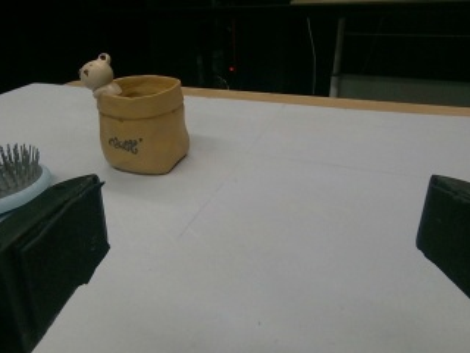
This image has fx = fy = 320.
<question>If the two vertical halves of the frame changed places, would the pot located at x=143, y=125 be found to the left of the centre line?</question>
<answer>no</answer>
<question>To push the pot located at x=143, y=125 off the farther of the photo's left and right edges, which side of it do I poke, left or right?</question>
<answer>left</answer>
